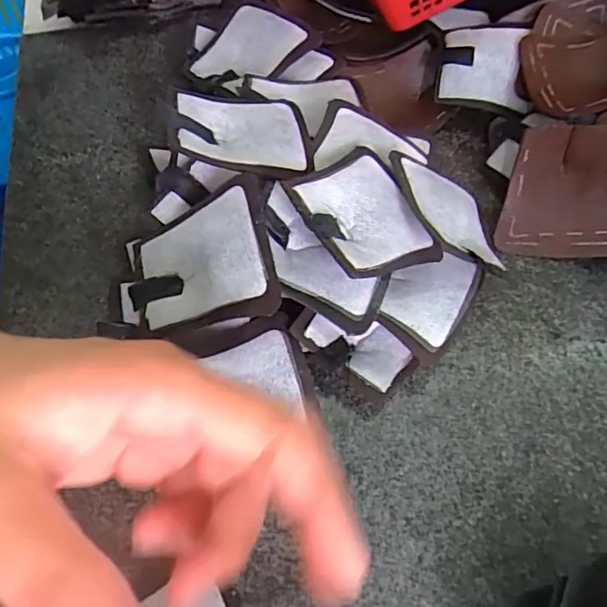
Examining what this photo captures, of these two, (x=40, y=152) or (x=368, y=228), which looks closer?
(x=368, y=228)

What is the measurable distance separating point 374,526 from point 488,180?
0.23 meters

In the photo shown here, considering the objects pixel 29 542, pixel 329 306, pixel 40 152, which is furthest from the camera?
pixel 40 152

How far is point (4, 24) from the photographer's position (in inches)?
33.55

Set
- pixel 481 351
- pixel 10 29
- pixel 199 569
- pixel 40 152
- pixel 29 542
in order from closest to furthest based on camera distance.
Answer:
1. pixel 29 542
2. pixel 199 569
3. pixel 481 351
4. pixel 40 152
5. pixel 10 29

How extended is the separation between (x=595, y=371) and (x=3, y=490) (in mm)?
285

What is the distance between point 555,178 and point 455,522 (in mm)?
211

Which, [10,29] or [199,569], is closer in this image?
[199,569]

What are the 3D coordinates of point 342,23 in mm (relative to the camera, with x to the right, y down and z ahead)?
(29, -213, 404)

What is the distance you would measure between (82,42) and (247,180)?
25.5 cm

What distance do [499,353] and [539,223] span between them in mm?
90

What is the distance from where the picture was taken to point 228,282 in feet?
0.82

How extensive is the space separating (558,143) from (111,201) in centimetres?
27.7

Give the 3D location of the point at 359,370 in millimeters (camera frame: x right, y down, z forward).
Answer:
(29, 35, 273)

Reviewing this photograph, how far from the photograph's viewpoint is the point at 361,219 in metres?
0.28

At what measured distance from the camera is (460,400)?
280 mm

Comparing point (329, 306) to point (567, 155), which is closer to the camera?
point (329, 306)

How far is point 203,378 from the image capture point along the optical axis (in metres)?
0.15

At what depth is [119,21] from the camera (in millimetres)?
424

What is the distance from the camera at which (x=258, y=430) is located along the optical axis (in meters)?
0.15

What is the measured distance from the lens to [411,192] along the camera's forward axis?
0.29 meters

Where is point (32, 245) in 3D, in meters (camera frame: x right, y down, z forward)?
(-0.163, -0.035, 0.323)

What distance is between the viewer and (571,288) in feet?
1.03
